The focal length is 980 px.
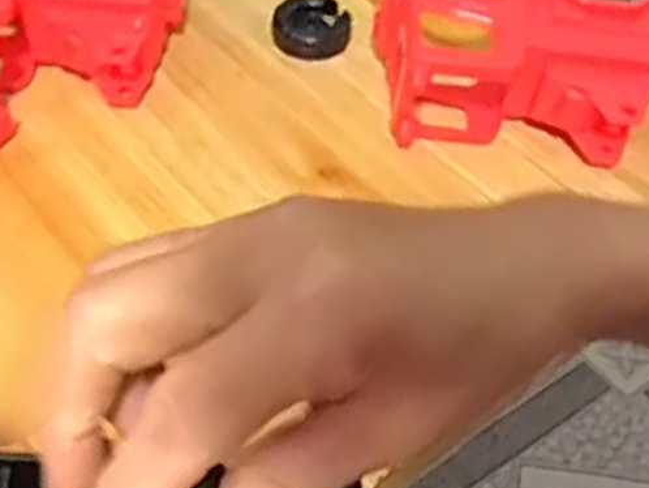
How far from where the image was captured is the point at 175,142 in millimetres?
533

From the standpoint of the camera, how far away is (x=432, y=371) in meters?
0.214

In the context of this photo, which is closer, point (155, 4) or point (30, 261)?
point (30, 261)

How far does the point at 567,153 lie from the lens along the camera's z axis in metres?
0.536

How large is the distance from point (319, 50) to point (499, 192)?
0.141m

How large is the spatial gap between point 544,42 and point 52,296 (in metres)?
0.272

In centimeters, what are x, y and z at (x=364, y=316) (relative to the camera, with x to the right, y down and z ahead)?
(0.8, 1.4, 19.6)

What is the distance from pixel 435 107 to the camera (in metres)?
0.557

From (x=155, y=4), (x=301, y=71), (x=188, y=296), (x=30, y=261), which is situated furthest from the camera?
(x=301, y=71)

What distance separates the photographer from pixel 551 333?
23.2 centimetres

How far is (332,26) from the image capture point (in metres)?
0.593

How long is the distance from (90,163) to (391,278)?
0.347 metres

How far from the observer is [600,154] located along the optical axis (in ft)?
1.754

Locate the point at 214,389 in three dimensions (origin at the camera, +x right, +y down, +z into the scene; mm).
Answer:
(-22, 29, 197)

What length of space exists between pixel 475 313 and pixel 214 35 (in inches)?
16.25

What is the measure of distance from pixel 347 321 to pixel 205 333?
0.034 meters

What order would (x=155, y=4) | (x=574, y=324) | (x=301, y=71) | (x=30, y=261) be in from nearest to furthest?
(x=574, y=324) → (x=30, y=261) → (x=155, y=4) → (x=301, y=71)

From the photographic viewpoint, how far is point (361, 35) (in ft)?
1.969

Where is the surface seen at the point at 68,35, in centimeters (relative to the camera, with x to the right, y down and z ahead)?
(-13.5, -10.9, 51.8)

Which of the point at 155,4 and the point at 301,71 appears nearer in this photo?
the point at 155,4

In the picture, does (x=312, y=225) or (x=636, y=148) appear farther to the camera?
(x=636, y=148)

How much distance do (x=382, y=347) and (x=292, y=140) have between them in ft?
1.137

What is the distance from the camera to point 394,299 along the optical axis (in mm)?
200
